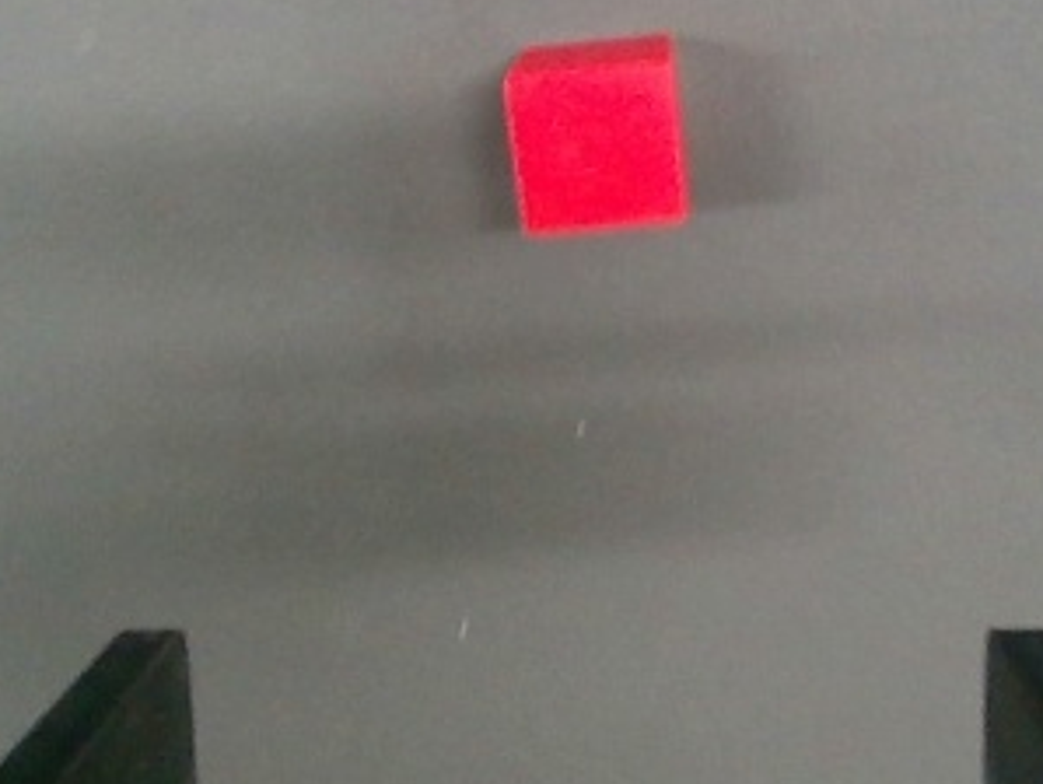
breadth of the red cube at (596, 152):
1.4in
